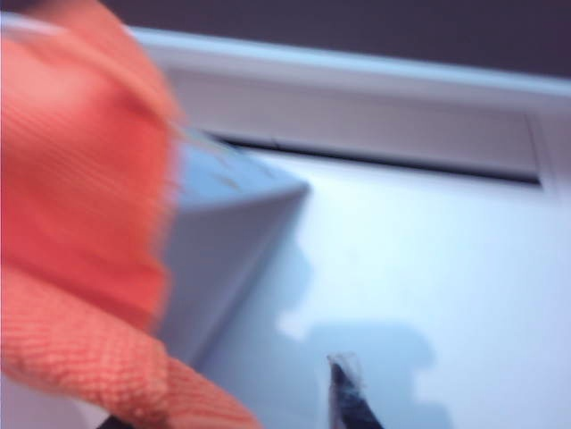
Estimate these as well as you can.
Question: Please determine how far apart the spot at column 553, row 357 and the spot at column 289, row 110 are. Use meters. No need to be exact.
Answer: 0.30

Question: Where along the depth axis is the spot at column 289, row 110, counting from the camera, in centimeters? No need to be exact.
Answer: 40

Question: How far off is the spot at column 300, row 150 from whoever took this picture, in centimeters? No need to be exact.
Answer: 38

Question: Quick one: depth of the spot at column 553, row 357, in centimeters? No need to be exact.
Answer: 29

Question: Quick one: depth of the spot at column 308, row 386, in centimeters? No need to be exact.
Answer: 27

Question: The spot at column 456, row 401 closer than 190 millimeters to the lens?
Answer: no

